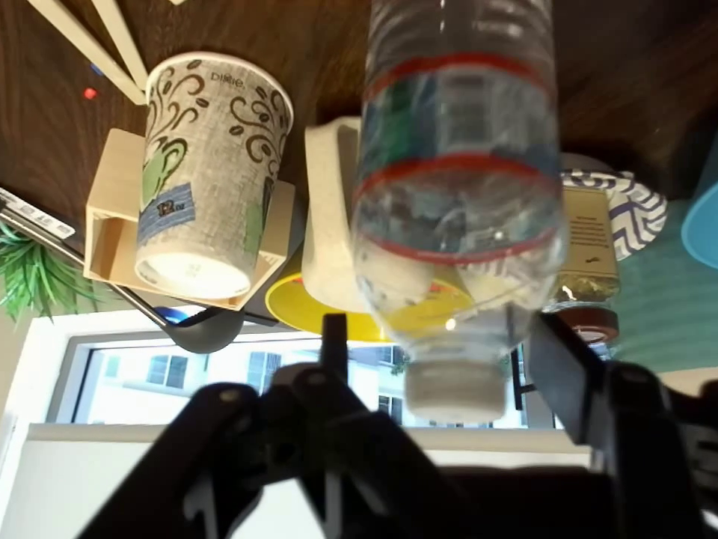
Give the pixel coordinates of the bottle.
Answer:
(460, 143)

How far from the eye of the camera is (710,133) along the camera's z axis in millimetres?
345

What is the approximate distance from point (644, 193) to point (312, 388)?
297 millimetres

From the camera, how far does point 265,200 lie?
30.3 centimetres

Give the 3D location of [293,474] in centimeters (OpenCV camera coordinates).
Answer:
(-1.4, 4.5, 12.0)

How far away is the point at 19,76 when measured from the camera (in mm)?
327

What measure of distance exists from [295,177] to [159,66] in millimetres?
125

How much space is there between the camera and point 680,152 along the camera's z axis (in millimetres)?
364

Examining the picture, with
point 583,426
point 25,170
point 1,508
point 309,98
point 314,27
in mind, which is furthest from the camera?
point 1,508

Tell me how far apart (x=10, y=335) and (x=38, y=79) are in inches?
44.24

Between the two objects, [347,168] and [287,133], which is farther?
[287,133]

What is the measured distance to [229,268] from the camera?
0.275m

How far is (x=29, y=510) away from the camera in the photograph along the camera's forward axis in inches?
49.60

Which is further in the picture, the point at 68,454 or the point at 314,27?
the point at 68,454

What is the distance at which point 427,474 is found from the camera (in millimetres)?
86

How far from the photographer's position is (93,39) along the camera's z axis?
0.294 m

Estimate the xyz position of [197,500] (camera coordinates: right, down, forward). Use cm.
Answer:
(-2.7, 3.8, 8.9)

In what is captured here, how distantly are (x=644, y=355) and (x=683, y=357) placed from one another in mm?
23
